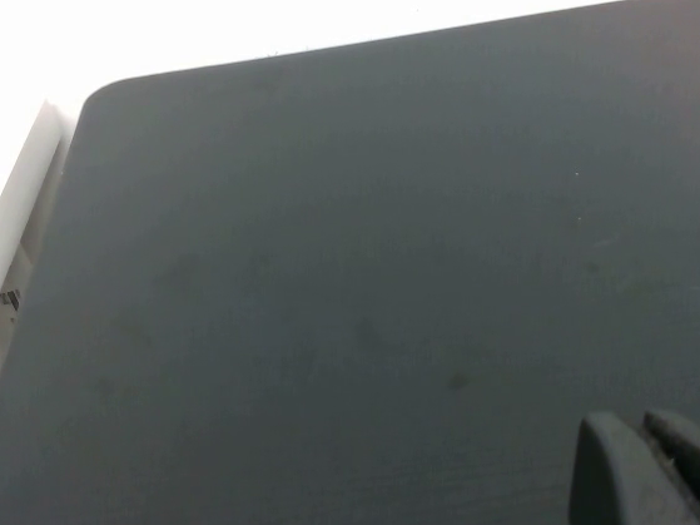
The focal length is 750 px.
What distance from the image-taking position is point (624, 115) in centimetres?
45.4

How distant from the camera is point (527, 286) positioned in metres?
0.359

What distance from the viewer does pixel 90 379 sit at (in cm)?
35.9

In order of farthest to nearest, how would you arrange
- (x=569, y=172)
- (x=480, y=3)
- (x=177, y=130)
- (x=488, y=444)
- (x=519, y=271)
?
(x=480, y=3) > (x=177, y=130) > (x=569, y=172) > (x=519, y=271) > (x=488, y=444)

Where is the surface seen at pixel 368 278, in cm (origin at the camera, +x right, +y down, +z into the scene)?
(0.9, 0.8, 38.0)

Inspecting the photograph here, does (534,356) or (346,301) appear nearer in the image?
(534,356)

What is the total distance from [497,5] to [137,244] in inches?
13.98

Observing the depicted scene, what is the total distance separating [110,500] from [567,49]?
410mm

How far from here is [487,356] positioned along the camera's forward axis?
330 millimetres

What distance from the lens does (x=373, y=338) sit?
0.348 meters

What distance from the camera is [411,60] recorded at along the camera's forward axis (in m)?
0.553

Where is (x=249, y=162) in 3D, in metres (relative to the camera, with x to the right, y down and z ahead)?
(-0.064, -0.064, 0.483)

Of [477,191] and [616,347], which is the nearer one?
[616,347]

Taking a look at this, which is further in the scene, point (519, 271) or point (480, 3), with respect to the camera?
point (480, 3)

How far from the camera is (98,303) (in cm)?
40.0

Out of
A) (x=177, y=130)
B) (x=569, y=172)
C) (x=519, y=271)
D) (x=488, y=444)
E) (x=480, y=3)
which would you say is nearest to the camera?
(x=488, y=444)

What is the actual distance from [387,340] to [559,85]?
239mm

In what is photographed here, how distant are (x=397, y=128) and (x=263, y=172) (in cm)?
9.0

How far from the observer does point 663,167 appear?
413 mm

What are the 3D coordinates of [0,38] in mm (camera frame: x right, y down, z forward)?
(-279, -179, 608)

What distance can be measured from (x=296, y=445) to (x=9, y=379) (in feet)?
0.511

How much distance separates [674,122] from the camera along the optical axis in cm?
44.2

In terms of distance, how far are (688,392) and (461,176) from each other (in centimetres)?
18.1
